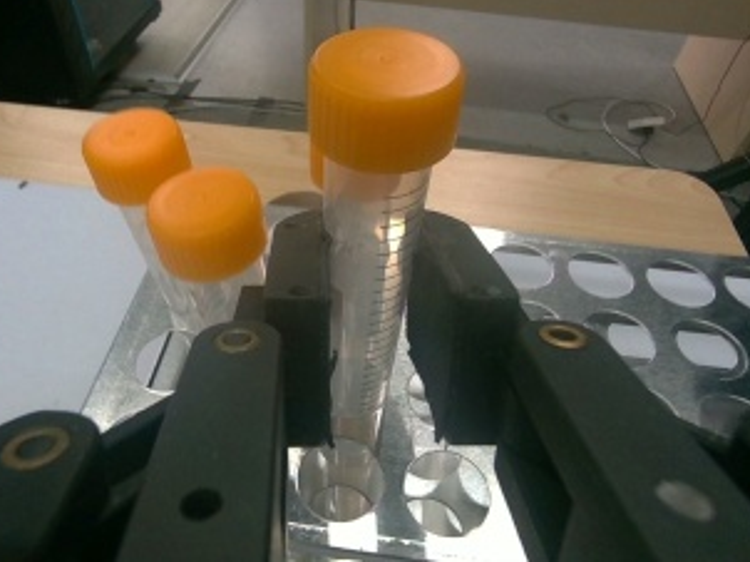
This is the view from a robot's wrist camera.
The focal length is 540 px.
measured depth of the orange cap @ (386, 75): 63 millimetres
measured depth of the orange-capped tube @ (204, 207): 95 millimetres
the orange cap @ (386, 75) width estimate: 18 millimetres
